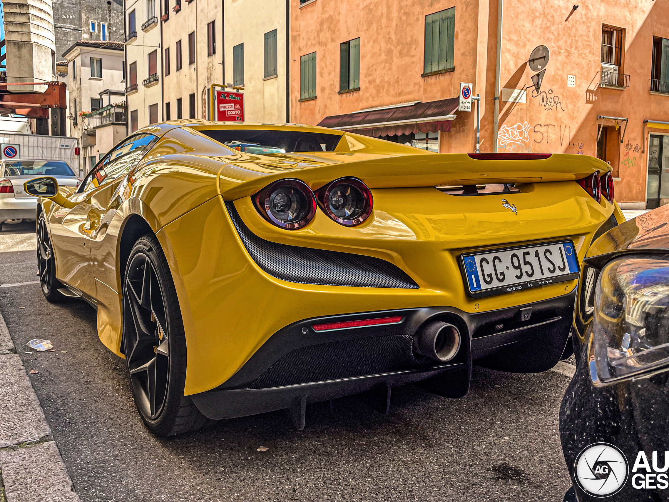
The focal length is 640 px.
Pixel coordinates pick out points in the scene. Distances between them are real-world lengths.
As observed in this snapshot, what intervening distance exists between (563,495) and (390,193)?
1.09 meters

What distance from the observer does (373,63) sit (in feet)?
58.5

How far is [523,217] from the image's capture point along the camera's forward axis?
2.32 meters

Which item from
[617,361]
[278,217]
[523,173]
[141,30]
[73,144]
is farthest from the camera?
[141,30]

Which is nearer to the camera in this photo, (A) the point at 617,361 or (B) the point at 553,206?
(A) the point at 617,361

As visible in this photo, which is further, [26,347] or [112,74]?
[112,74]

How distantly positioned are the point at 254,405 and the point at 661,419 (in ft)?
4.09

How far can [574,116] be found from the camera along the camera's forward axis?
54.9ft

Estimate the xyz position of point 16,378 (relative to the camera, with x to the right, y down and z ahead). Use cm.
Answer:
(-148, 59, 296)

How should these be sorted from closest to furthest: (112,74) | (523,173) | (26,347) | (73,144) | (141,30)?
(523,173) → (26,347) → (73,144) → (141,30) → (112,74)

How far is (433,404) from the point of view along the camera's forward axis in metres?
2.72

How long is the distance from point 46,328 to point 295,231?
288 centimetres

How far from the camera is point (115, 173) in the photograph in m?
3.32

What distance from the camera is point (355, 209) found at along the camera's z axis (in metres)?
2.01

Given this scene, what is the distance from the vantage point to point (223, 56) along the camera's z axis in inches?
1011

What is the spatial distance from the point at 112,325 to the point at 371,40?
53.7 ft

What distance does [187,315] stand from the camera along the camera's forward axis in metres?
2.08

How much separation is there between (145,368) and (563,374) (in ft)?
6.44

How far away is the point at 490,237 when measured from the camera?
7.11 ft

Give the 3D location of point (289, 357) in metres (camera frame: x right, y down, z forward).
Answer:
(-0.13, 0.32, 1.91)

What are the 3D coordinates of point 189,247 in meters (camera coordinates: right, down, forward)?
(-0.47, -0.01, 2.07)

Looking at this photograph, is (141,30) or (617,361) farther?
(141,30)

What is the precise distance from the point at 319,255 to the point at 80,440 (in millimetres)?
1240
